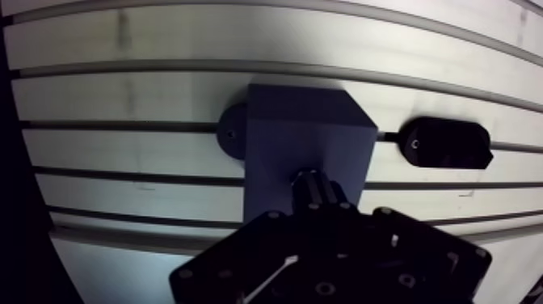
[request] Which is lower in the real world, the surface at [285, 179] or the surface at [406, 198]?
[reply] The surface at [406, 198].
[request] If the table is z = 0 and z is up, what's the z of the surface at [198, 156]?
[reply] 0.0 inches.
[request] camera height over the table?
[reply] 8.7 inches.
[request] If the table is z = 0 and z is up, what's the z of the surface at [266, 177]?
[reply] 2.8 inches.
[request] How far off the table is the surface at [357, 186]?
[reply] 2.8 inches.
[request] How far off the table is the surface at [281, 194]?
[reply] 2.8 inches.
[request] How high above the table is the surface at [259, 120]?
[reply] 2.7 inches.
